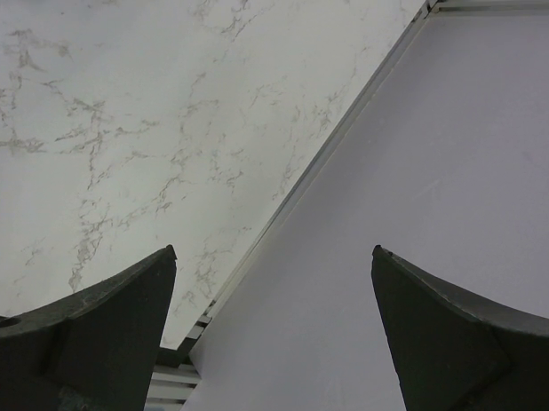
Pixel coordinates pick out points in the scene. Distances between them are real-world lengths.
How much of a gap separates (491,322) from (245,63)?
366mm

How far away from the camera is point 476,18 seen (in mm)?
526

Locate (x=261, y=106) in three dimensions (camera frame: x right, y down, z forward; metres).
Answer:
(-0.015, -0.117, 0.414)

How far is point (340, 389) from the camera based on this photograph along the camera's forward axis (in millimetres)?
411

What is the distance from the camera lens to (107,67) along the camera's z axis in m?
0.305

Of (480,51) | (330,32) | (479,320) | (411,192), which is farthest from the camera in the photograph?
(480,51)

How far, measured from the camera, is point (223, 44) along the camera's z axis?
0.357m

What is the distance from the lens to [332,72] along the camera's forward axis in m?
0.457

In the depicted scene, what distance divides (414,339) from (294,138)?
1.256 feet

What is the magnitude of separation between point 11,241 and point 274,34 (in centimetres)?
33.6

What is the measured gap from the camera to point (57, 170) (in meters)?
0.312

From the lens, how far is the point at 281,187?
0.483m

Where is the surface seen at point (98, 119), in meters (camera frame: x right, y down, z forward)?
(-0.161, -0.079, 0.316)

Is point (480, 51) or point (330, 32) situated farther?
point (480, 51)

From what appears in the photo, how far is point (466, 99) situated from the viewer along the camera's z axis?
478 mm

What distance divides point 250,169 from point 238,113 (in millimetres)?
74

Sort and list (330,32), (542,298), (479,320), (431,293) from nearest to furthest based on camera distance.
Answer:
1. (479,320)
2. (431,293)
3. (542,298)
4. (330,32)

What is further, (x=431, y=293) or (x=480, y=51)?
(x=480, y=51)

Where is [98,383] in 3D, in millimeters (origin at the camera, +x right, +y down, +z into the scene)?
(-43, 44, 84)

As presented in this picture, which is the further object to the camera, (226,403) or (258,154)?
(226,403)

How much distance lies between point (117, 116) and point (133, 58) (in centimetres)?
5.5

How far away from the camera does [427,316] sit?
0.094 m

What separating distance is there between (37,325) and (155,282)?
0.055 meters
